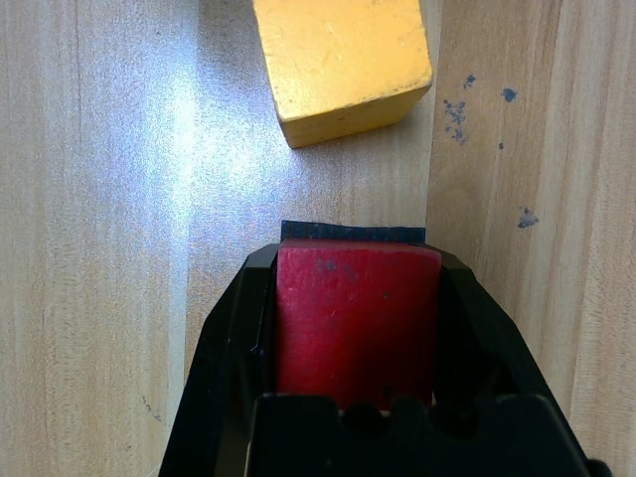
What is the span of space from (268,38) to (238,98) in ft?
0.147

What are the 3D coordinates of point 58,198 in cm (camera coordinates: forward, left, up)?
(14.1, 9.3, 1.4)

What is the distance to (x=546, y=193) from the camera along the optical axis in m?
0.142

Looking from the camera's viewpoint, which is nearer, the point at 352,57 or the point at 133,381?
the point at 352,57

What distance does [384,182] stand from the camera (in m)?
0.141

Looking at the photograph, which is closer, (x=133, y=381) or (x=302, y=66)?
(x=302, y=66)

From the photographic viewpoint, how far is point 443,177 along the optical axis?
5.56 inches

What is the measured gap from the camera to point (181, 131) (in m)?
0.140

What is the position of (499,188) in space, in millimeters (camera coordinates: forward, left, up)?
(142, -67, 18)

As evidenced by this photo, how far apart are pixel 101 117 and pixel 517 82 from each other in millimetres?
149

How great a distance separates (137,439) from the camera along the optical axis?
146 millimetres

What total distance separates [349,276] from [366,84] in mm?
49

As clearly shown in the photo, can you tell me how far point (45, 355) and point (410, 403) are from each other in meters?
0.143

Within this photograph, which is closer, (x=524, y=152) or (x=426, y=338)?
(x=426, y=338)

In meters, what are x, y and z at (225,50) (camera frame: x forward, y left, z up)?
(0.138, 0.031, 0.067)

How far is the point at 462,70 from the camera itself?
139mm

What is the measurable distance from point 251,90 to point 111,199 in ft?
0.210

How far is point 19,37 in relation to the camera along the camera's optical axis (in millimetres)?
136

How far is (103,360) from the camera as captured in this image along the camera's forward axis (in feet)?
0.476

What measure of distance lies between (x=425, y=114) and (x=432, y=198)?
0.030m

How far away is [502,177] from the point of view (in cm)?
14.2
